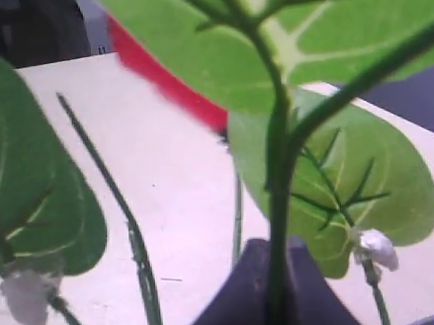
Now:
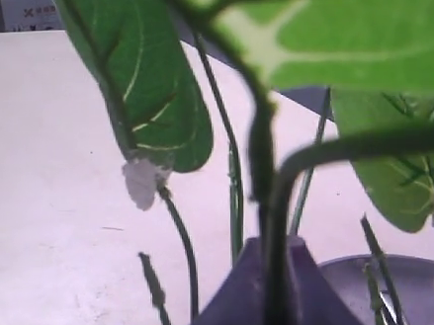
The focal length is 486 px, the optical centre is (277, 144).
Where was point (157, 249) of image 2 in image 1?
hidden
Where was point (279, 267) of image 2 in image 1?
on the gripper
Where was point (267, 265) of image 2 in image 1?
on the gripper
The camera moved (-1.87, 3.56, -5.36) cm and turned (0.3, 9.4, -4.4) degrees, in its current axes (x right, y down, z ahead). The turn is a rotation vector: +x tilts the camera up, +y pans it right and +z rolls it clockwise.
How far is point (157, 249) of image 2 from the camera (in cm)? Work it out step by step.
In image 1: hidden, so can't triangulate
Estimated depth ≈ 36.3 cm
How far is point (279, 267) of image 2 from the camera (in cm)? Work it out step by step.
In image 1: it moves with the camera, so can't triangulate
Estimated depth ≈ 10.0 cm
